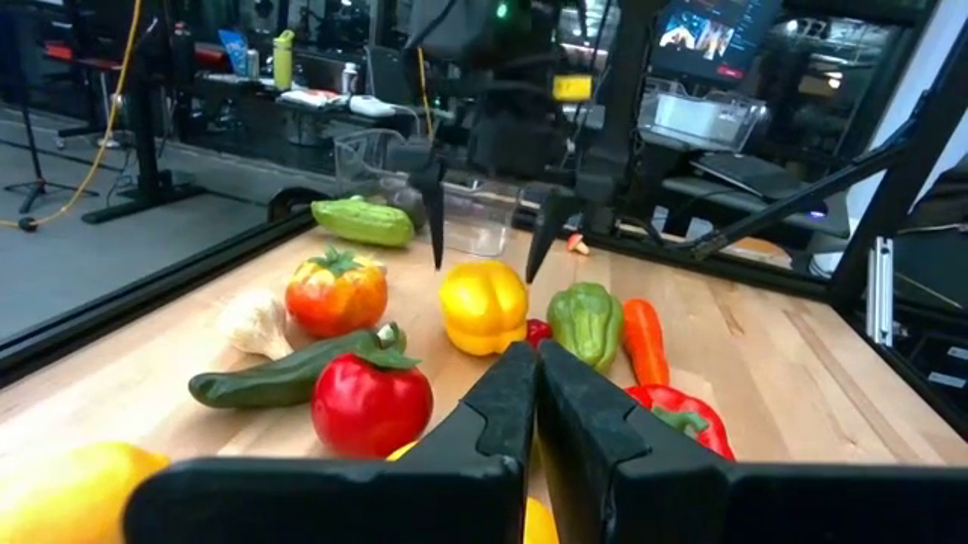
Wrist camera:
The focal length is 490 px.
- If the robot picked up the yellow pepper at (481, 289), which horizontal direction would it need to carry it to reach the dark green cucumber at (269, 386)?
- Left
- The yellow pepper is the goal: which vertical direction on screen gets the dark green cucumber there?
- Up
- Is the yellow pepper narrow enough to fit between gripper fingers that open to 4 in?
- Yes
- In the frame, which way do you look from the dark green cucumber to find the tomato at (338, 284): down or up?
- Up
